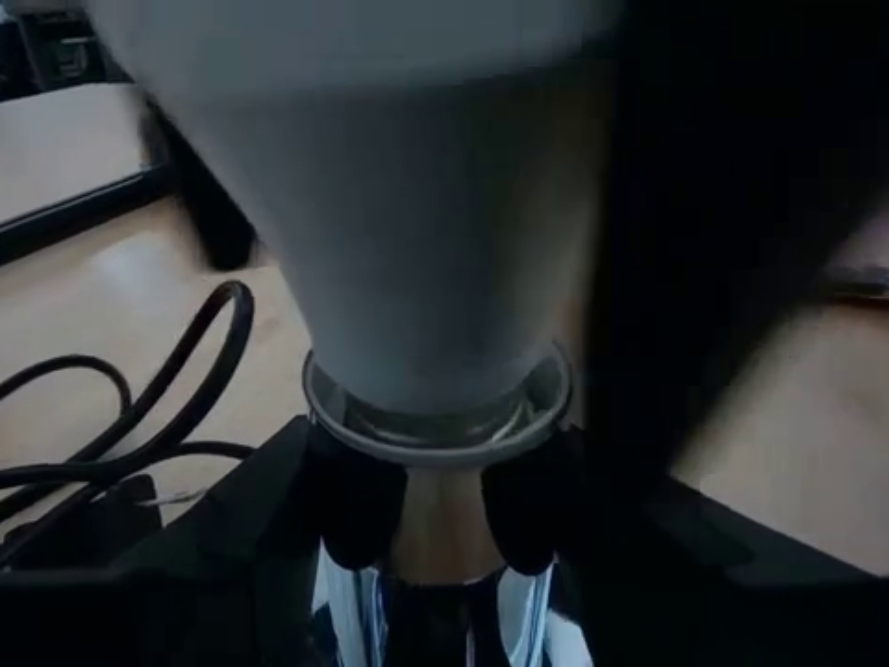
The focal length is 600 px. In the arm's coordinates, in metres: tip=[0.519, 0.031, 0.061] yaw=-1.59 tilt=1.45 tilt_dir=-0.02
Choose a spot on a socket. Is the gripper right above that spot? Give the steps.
Socket: at (421, 556)
Spot straight below the gripper: (431, 645)
Error right in the picture ≈ -0.003 m
Error up in the picture ≈ -0.026 m, after correcting for the viewing angle (in raw pixels, the point is above the landing spot)
Picture right, in the arm's axes = (cos(yaw), sin(yaw)) = (cos(-1.59), sin(-1.59)) = (-0.019, -1.000)
Picture up, in the arm's axes = (-sin(yaw), cos(yaw)) = (1.000, -0.019)
Move = error right × picture right + error up × picture up = -0.003 × (-0.019, -1.000) + (-0.026) × (1.000, -0.019) = (-0.026, 0.003) m
New position = tip + move = (0.519, 0.031) + (-0.026, 0.003) = (0.493, 0.034) m
Length of the move = √((-0.026)² + 0.003²) = 0.026 m
Lined up (within 0.02 m)? 0.026 ≥ 0.02, so no
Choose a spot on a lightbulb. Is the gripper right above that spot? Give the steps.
Lightbulb: at (391, 204)
Spot straight below the gripper: (431, 645)
Error right in the picture ≈ -0.006 m
Error up in the picture ≈ -0.038 m, after correcting for the viewing angle (in raw pixels, the point is above the landing spot)
Picture right, in the arm's axes = (cos(yaw), sin(yaw)) = (cos(-1.59), sin(-1.59)) = (-0.019, -1.000)
Picture up, in the arm's axes = (-sin(yaw), cos(yaw)) = (1.000, -0.019)
Move = error right × picture right + error up × picture up = -0.006 × (-0.019, -1.000) + (-0.038) × (1.000, -0.019) = (-0.038, 0.007) m
New position = tip + move = (0.519, 0.031) + (-0.038, 0.007) = (0.481, 0.038) m
Length of the move = √((-0.038)² + 0.007²) = 0.039 m
Lined up (within 0.02 m)? 0.039 ≥ 0.02, so no
